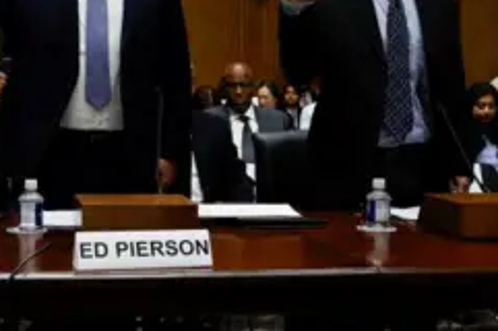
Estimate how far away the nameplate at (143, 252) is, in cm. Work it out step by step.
Edge pixels: (72, 251), (212, 248)
True size across the line of sight: about 21.1 cm
Size in the image = sqrt((212 - 72)^2 + (251 - 248)^2) = 140 px
Focal length: about 1070 px
Distance = focal length * true size / size in the image = 1070 * 21.1 / 140 = 161.3 cm
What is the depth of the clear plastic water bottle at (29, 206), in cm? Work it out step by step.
Edge pixels: (30, 178), (28, 233)
True size across the line of sight: about 10.4 cm
Size in the image = sqrt((30 - 28)^2 + (233 - 178)^2) = 55 px
Distance = focal length * true size / size in the image = 1070 * 10.4 / 55 = 202.3 cm
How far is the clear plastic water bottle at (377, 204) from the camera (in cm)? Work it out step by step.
Edge pixels: (378, 177), (378, 231)
True size across the line of sight: about 10.6 cm
Size in the image = 231 - 177 = 54 px
Distance = focal length * true size / size in the image = 1070 * 10.6 / 54 = 210.0 cm
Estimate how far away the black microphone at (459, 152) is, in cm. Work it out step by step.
Edge pixels: (465, 103), (473, 191)
True size across the line of sight: about 21.3 cm
Size in the image = sqrt((473 - 465)^2 + (191 - 103)^2) = 88 px
Distance = focal length * true size / size in the image = 1070 * 21.3 / 88 = 259.0 cm
